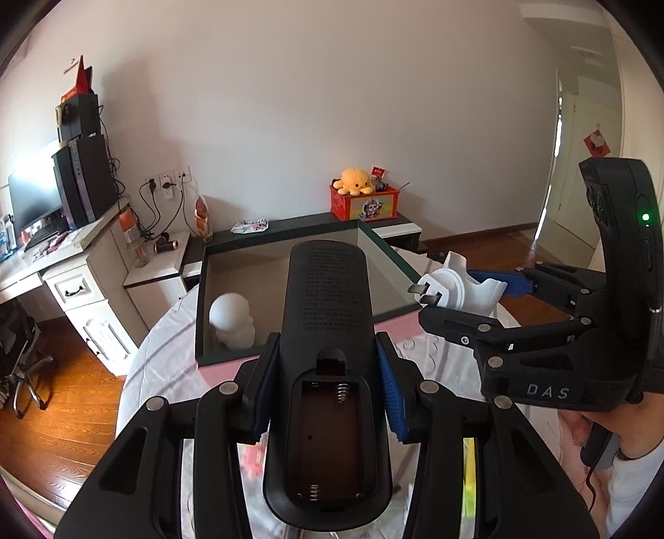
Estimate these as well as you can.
### Which of the black remote control at <328, 332> or the point at <330, 424> is the shorter distance from the camera?
point at <330, 424>

### Depth of the point at <525, 366> from the viewer (centimeters)? Just the number.
8.1

### Has the point at <515, 105> got more than 100 cm of space between it and the camera? (yes/no)
Yes.

### Which sits further from the lens, the point at <398, 427> or the point at <134, 178>?
point at <134, 178>

### Distance of the point at <216, 216> from camera < 66 cm? (yes/no)
No.

